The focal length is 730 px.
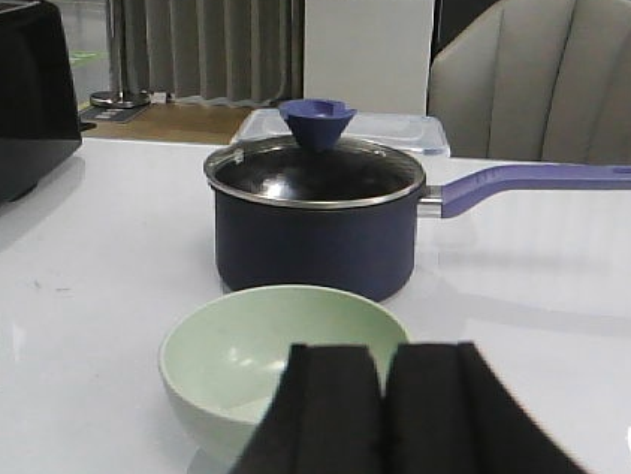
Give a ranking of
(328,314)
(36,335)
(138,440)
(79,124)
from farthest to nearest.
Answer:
(79,124)
(36,335)
(328,314)
(138,440)

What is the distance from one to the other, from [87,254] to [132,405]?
0.723 feet

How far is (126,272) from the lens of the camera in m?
0.613

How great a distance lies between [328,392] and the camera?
10.1 cm

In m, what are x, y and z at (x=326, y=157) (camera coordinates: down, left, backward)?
(-0.064, -0.009, -0.596)

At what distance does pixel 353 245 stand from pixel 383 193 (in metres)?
0.054

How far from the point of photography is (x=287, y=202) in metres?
0.517

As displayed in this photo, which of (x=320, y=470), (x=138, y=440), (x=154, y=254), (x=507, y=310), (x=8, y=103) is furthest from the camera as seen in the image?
(x=8, y=103)

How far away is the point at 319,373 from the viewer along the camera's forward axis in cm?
10.5

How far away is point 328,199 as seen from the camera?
552 millimetres

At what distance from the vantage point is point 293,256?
0.533m

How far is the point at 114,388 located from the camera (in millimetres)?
472

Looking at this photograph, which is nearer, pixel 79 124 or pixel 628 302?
pixel 628 302

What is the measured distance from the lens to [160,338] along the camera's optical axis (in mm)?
523

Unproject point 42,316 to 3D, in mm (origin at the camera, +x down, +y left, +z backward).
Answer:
(56, 194, -549)

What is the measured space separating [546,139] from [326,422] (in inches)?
61.93

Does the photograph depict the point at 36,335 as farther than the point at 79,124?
No

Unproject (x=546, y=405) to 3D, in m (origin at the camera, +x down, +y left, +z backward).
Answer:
(0.105, -0.144, -0.456)

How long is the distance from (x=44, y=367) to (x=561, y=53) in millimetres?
1324

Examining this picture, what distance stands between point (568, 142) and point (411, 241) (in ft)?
3.462

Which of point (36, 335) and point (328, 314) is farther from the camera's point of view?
point (36, 335)

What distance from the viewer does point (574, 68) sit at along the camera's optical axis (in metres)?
1.487

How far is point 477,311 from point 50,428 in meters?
0.306
